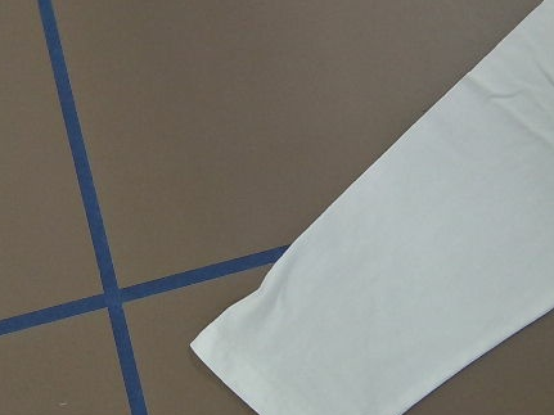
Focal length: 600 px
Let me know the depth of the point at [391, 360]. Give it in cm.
40.2 centimetres
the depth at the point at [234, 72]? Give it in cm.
46.1 centimetres
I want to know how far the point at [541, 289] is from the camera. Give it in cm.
42.6 centimetres
